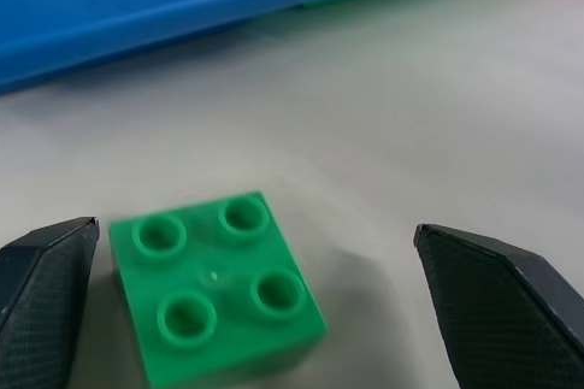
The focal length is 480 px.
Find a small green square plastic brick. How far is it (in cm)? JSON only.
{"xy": [224, 312], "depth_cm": 8.2}
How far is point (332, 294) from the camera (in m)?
0.10
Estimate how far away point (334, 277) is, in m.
0.10
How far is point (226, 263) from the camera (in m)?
0.09
